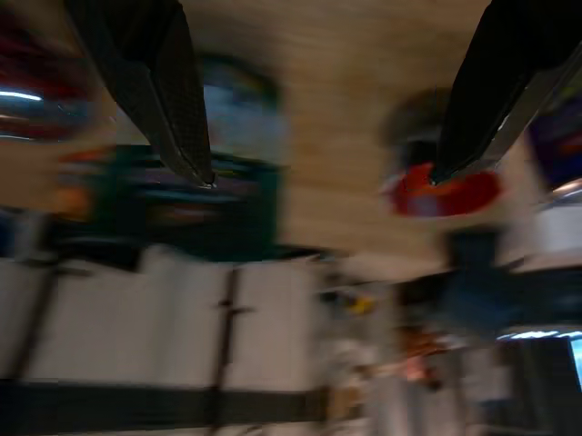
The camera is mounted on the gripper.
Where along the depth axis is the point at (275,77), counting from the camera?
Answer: 30.8 cm
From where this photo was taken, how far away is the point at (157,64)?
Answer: 6.6 cm
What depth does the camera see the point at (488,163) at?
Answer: 8.6 cm
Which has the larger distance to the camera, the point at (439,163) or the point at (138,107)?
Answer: the point at (439,163)
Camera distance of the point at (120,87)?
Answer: 6.7 cm
